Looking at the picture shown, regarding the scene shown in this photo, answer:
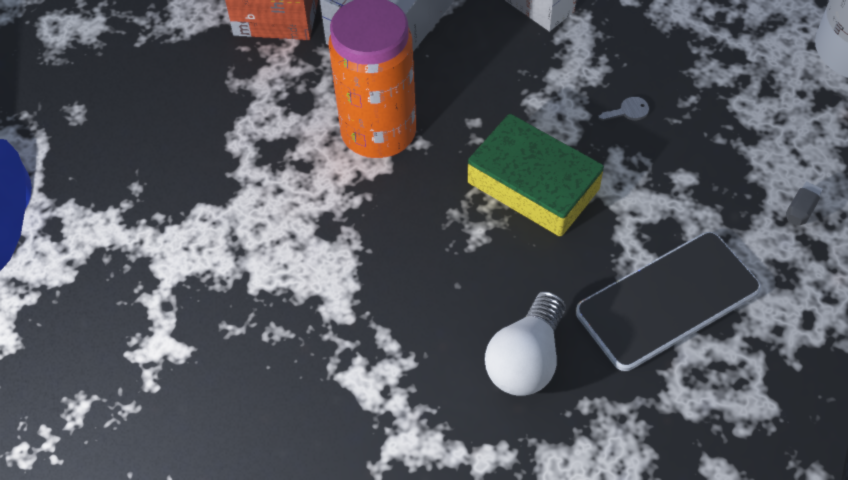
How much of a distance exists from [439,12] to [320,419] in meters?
0.434

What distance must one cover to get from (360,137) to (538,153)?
157 mm

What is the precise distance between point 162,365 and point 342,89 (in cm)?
27.2

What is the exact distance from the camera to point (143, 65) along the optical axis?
1.101 m

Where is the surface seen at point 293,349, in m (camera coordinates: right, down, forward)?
(-0.106, 0.089, 0.933)

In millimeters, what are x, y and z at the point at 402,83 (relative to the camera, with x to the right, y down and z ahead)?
(-18, -131, 958)

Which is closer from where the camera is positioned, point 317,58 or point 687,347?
point 687,347

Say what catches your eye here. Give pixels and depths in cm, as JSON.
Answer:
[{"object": "plug", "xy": [803, 204], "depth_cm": 97.7}, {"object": "bulb", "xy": [526, 348], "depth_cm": 86.7}]

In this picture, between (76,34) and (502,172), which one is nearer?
(502,172)

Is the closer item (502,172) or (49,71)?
(502,172)

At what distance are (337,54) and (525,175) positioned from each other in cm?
19.0

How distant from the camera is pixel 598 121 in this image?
1.052 metres

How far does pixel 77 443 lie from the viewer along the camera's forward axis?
0.893 meters

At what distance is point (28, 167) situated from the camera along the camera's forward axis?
1.038 m

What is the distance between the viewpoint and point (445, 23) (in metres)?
1.121

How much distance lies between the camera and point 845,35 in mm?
1040

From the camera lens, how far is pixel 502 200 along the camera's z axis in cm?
100.0

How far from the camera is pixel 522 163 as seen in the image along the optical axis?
0.986 meters
